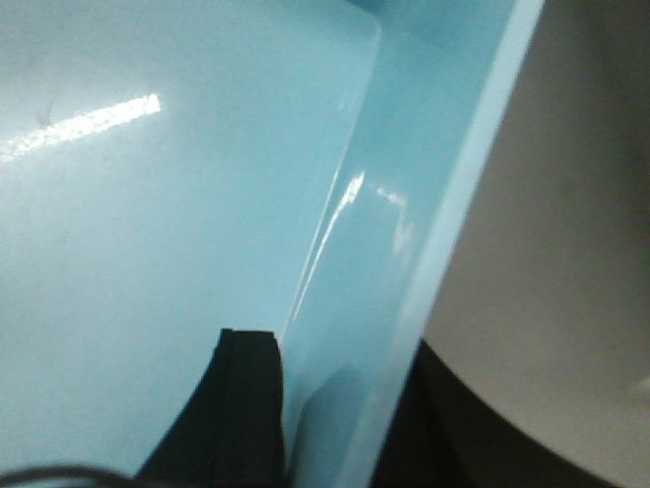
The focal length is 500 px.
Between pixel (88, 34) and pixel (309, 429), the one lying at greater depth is pixel (88, 34).
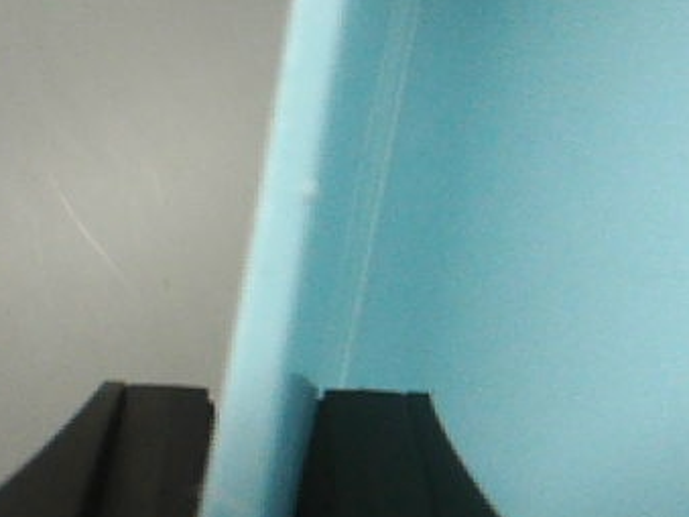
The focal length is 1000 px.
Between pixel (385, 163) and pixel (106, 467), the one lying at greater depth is pixel (385, 163).
